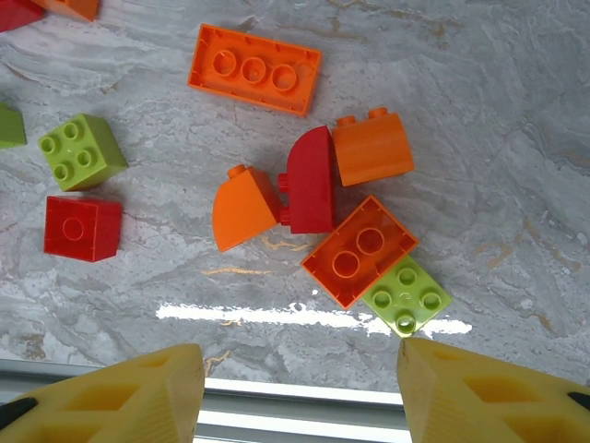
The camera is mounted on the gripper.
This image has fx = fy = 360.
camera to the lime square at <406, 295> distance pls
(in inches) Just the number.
6.7

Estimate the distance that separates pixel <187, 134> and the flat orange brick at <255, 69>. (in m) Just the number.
0.053

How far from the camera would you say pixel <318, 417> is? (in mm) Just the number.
206

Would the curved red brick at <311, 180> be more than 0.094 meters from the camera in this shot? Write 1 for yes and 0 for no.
1

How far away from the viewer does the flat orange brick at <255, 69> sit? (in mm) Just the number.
181

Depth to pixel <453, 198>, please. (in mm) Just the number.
182

